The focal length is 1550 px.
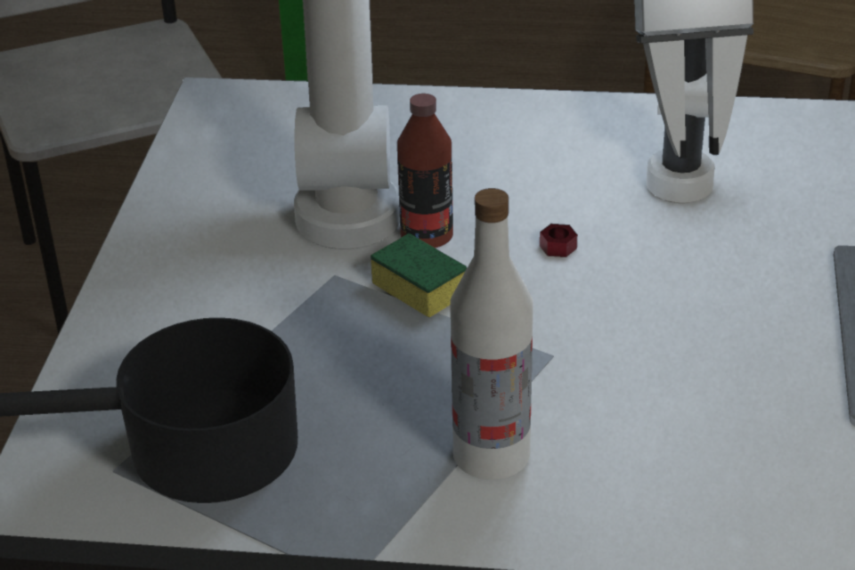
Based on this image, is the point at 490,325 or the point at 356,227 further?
the point at 356,227

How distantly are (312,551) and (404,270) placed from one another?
0.393 meters

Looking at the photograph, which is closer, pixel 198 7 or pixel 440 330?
pixel 440 330

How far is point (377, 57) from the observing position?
410.3 cm

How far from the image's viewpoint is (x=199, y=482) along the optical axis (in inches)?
57.76

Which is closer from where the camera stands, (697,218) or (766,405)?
(766,405)

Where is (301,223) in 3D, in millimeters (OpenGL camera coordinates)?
(-148, 72, -1829)

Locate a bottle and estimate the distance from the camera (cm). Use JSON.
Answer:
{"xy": [492, 351], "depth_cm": 140.6}

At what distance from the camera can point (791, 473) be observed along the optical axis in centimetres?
150.1

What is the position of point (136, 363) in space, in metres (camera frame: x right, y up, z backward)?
(-0.287, -0.078, -1.533)

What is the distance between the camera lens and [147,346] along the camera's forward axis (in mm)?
1540

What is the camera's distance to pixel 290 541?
144.2 cm

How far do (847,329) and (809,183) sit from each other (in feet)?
0.996

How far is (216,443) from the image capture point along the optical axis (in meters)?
1.439

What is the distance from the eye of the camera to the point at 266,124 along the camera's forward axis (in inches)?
80.92

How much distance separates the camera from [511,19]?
426.1 centimetres

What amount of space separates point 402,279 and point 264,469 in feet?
1.036

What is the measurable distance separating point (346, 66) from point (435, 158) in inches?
5.60
